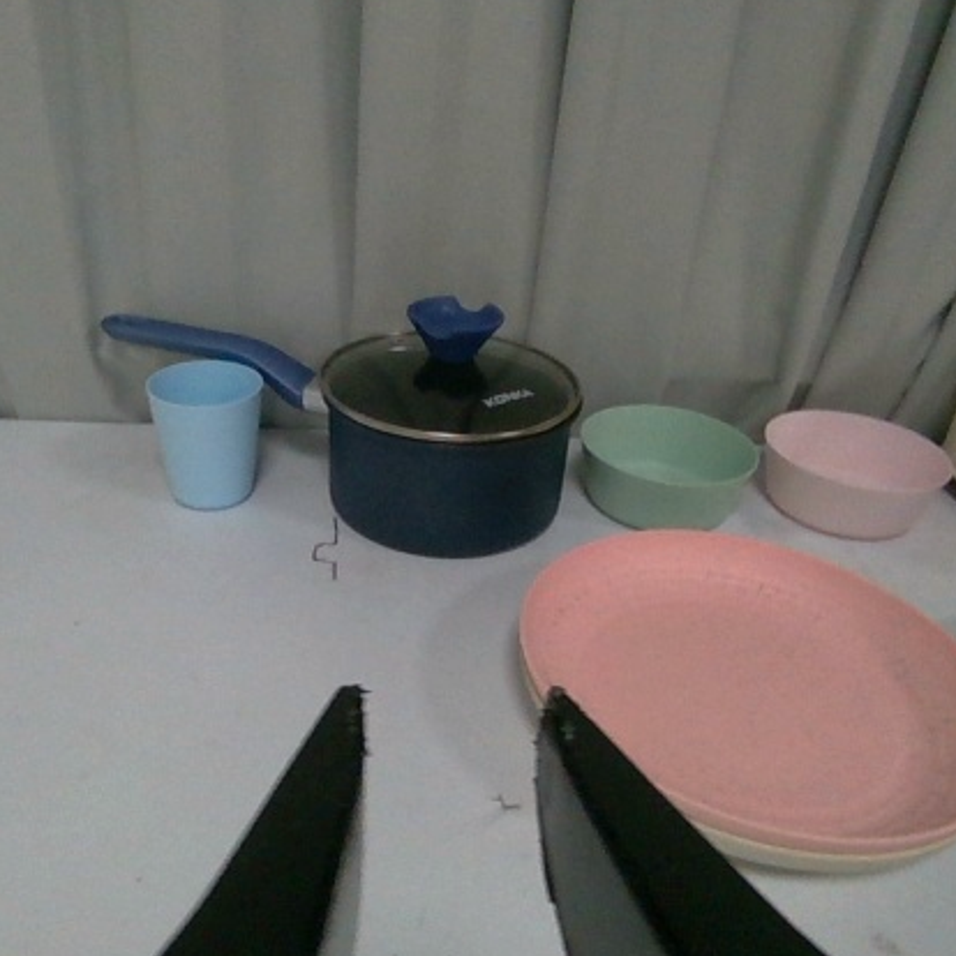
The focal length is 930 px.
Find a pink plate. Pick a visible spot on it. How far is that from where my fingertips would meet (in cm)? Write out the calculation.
Where the fingertips would meet: at (430, 695), depth ~ 10.2 cm
Pink plate: at (820, 728), depth ~ 44.4 cm
Forward = object depth - fingertip depth = 44.4 - 10.2 = 34.2 cm
Right of the fingertips ~ 21.9 cm
Down from the fingertips ~ 8.9 cm
Distance = sqrt(forward**2 + right**2 + down**2) = sqrt(34.2**2 + 21.9**2 + 8.9**2) = 41.6 cm
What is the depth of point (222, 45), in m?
0.552
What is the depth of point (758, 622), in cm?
51.7
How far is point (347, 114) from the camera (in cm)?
58.4
